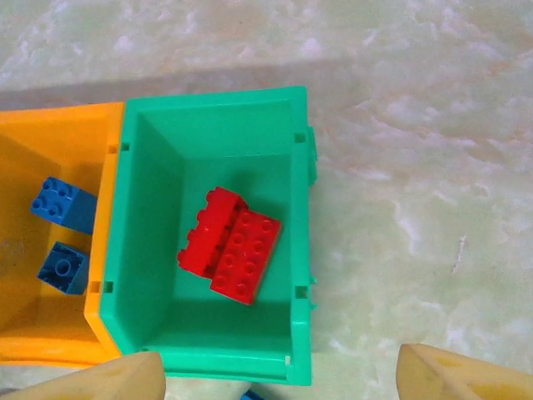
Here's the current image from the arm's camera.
The horizontal direction the orange bin at 27,324 must move in the image to reach the green container at 246,143 is right.
Vertical direction in the photo, the orange bin at 27,324 to the green container at 246,143: up.
